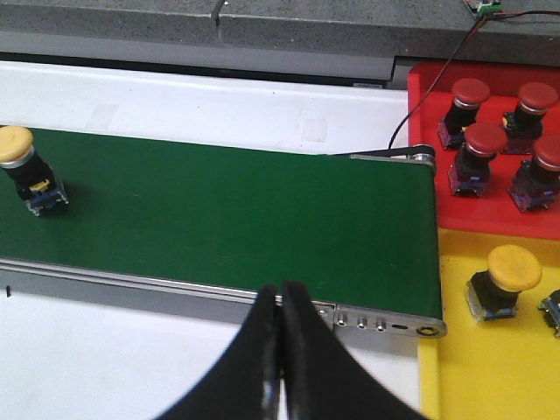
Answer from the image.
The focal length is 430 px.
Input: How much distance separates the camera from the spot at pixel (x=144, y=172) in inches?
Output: 16.0
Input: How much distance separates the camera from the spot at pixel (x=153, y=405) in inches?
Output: 13.8
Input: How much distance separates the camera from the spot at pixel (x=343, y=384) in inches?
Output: 2.7
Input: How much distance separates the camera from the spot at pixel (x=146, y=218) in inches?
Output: 14.8
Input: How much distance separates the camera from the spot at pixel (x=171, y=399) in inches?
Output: 13.9
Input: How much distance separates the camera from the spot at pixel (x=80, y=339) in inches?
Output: 15.2
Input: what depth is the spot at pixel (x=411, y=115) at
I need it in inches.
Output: 19.4
